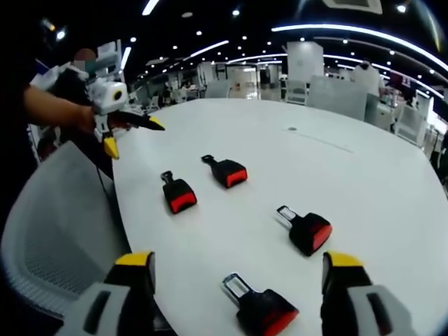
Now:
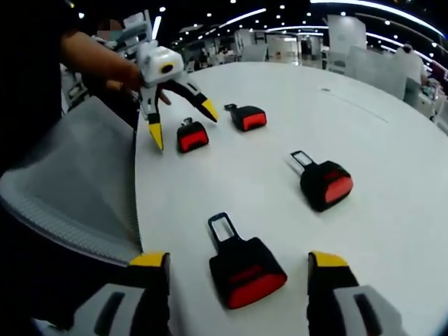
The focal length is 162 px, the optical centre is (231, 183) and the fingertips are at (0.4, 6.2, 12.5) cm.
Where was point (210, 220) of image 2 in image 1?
[224, 282]
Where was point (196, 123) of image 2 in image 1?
[180, 181]
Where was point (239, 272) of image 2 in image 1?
[265, 317]
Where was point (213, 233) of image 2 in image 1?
[231, 292]
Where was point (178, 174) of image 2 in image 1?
[176, 237]
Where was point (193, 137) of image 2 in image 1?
[182, 198]
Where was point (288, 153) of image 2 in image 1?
[274, 209]
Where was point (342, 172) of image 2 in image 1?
[324, 222]
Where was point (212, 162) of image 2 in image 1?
[206, 223]
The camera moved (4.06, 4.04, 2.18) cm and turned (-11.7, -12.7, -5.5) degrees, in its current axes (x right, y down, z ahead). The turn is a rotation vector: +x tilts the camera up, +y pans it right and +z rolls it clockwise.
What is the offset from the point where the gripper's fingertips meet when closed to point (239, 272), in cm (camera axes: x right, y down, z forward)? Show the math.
In image 1: (265, 317)
Lens distortion: too large to triangulate
Depth by eye ≈ 10.1 cm
Right of the camera ≈ 0.6 cm
Down from the camera ≈ 6.3 cm
From the fingertips = (right, down, depth) − fingertips = (0.6, 6.3, 10.1) − (0.4, 6.2, 12.5) = (0.2, 0.1, -2.4) cm
Between the fingers? yes
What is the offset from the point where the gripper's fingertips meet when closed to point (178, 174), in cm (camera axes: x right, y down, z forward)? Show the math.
In image 1: (176, 237)
Lens distortion: too large to triangulate
Depth by eye ≈ 23.1 cm
Right of the camera ≈ -7.8 cm
Down from the camera ≈ -1.3 cm
From the fingertips = (right, down, depth) − fingertips = (-7.8, -1.3, 23.1) − (0.4, 6.2, 12.5) = (-8.2, -7.5, 10.6) cm
Between the fingers? no
